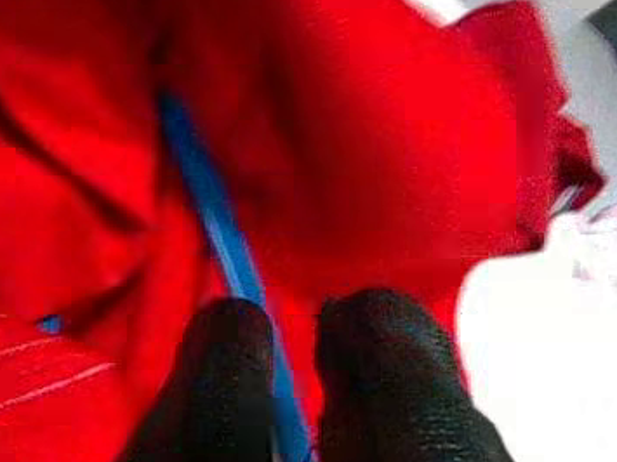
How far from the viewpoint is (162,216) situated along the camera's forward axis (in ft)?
0.45

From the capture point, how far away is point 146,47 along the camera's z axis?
13.7 centimetres

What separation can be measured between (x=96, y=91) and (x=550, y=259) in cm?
25.7

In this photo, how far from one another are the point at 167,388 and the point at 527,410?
0.745 ft

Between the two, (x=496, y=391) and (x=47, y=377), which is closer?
(x=47, y=377)

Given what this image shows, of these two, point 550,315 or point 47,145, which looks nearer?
point 47,145

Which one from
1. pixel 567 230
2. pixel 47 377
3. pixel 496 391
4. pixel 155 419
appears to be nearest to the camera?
pixel 155 419

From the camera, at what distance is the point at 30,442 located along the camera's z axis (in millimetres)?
103

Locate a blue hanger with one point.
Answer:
[202,188]

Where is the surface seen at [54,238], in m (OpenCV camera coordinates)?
(-0.046, 0.001, 0.124)

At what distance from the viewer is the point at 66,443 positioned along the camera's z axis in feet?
0.34

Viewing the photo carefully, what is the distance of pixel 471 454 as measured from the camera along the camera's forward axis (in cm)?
6.5

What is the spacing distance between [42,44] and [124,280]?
4.6 cm

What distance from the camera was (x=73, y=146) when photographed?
0.12 metres

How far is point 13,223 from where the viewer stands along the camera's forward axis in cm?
12.0

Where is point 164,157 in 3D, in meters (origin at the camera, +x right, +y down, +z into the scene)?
(-0.029, -0.015, 0.140)

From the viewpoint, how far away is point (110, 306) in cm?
13.0
